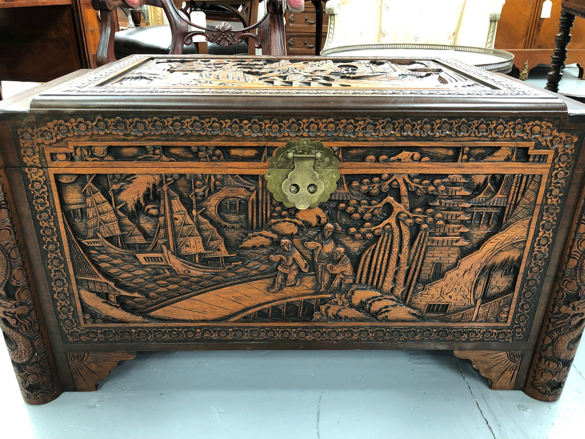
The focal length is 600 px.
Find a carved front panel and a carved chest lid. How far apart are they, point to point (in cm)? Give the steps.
Carved front panel: at (282, 261), depth: about 106.9 cm
Carved chest lid: at (297, 88), depth: about 106.2 cm
Gap in the image plane: about 30.9 cm
Depth gap = 106.9 - 106.2 = 0.7 cm
Distance = sqrt(gap in the image plane^2 + depth gap^2) = sqrt(30.9^2 + 0.7^2) = 30.9 cm
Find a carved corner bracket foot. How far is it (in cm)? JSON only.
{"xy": [93, 367], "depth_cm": 112.9}
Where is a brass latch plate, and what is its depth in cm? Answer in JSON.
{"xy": [302, 173], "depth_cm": 100.5}
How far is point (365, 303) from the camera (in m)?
1.103
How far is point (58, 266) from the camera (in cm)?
105.3
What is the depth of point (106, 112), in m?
0.968
